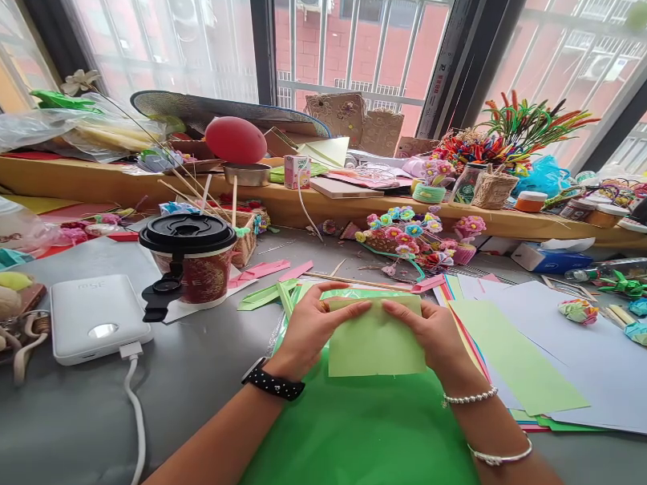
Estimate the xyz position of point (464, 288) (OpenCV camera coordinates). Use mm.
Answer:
(261, 112, 425)

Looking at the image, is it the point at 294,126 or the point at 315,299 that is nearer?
the point at 315,299

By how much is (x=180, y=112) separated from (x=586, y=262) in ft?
4.259

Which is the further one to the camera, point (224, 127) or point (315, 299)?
point (224, 127)

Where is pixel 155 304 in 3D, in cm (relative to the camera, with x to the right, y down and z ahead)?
(-14.0, 7.2, 24.3)

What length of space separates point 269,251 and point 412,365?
0.387 metres

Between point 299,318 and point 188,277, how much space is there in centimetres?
14.5

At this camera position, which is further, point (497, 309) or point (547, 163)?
point (547, 163)

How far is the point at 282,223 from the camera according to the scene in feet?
2.231

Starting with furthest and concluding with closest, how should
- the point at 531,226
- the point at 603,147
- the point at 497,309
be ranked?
the point at 603,147, the point at 531,226, the point at 497,309

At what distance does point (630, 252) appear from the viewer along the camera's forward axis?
22.61 inches

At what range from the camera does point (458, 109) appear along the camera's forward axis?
923mm

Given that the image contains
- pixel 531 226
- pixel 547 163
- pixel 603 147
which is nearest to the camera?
pixel 531 226

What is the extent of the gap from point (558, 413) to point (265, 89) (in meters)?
1.354

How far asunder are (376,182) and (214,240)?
1.713ft

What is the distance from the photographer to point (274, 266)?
1.566 feet

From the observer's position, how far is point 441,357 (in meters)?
0.220

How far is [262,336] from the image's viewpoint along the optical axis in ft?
1.085

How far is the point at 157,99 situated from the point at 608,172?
1662mm

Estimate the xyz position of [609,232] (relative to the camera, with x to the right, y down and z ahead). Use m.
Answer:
(0.687, -0.034, 0.502)

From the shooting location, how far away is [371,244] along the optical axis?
58.1cm

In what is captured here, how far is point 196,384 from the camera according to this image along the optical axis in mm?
271

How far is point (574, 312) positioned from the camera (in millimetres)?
353
